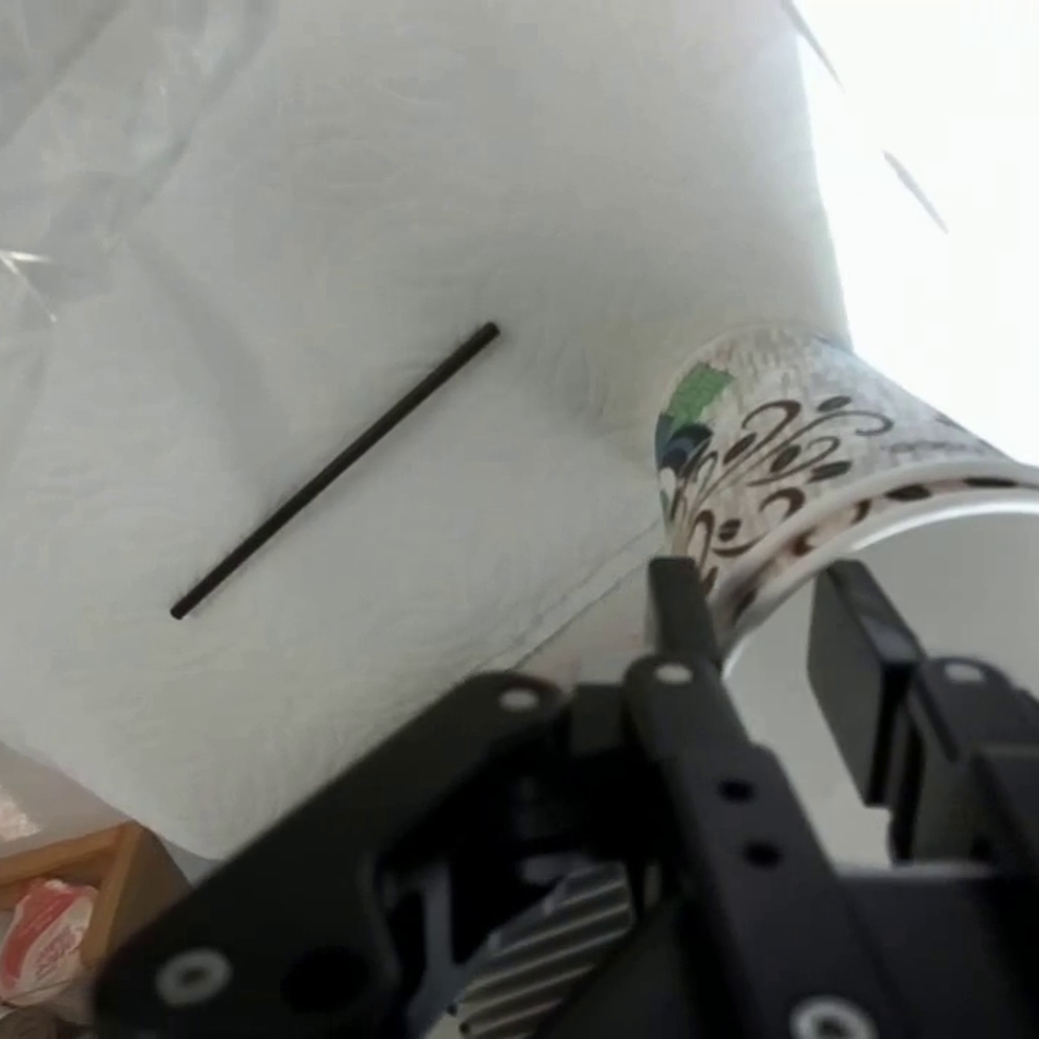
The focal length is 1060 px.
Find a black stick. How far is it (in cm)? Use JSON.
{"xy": [482, 336], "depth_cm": 26.6}
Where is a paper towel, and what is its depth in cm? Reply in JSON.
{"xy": [515, 163], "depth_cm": 24.6}
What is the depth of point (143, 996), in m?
0.078
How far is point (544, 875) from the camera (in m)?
0.121
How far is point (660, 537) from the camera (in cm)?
30.1
